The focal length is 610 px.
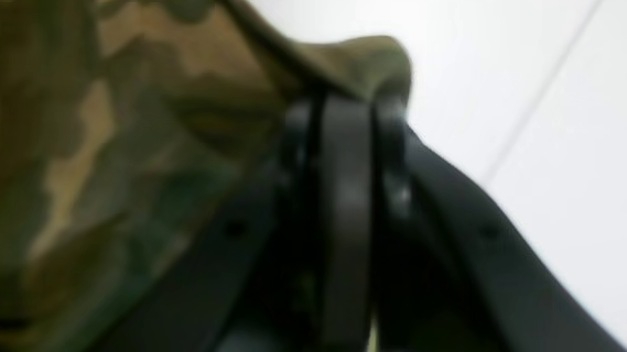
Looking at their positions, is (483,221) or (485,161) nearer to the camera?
(483,221)

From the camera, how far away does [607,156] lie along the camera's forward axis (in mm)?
257

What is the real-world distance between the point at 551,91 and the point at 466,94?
3.7 cm

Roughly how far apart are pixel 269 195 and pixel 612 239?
223mm

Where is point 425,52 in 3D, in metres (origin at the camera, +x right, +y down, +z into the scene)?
(0.047, -0.051, 0.249)

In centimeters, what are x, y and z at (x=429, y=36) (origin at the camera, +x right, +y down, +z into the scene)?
(4.8, -5.8, 24.9)

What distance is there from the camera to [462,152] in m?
0.26

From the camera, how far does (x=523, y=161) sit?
0.840ft

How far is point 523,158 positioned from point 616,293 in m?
0.08

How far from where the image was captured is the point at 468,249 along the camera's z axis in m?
0.08

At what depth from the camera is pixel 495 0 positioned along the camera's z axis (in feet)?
0.81

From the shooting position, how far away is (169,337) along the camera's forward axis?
6.6 cm

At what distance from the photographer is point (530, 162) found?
0.26 meters

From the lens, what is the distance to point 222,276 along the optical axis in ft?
0.25

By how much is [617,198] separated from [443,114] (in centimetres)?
8.8

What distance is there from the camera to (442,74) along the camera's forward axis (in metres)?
0.25

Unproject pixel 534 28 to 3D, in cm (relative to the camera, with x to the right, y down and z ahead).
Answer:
(9.4, -6.2, 24.9)

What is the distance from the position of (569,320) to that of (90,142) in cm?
20.5

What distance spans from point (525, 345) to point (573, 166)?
0.22 metres
